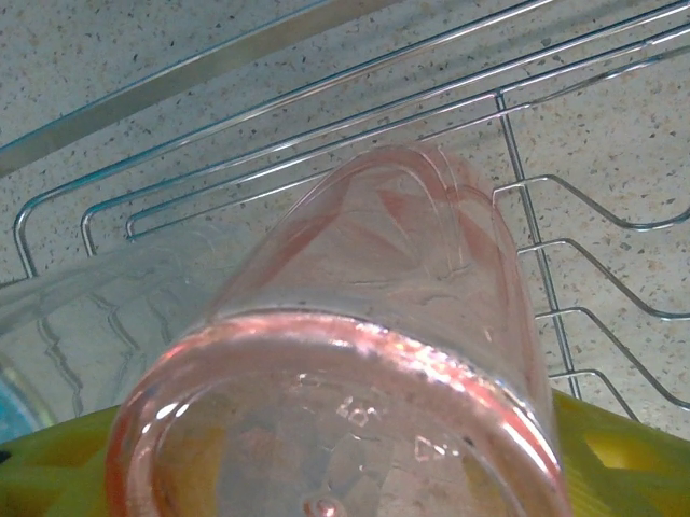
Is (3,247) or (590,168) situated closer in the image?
(590,168)

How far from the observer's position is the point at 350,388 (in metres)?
0.058

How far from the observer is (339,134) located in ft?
0.719

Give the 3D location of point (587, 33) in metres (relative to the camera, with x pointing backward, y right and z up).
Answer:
(-0.192, 0.112, 0.104)

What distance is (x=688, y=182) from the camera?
7.64 inches

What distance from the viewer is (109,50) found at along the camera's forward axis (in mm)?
234

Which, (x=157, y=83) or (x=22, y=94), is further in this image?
(x=22, y=94)

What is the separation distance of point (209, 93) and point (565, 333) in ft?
0.745

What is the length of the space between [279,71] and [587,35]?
5.85 inches

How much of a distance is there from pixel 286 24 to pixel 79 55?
19.6 cm

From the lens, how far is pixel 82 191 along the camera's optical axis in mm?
250

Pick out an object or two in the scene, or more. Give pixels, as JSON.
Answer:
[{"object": "pink cup", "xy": [377, 280]}]

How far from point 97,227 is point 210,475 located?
229 mm

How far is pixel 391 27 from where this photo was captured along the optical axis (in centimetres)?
20.7

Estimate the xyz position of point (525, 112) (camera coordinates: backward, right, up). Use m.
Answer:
(-0.202, 0.087, 0.070)

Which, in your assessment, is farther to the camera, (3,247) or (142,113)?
(3,247)

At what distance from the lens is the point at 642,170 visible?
0.197 meters

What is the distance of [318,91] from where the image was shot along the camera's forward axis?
0.701ft
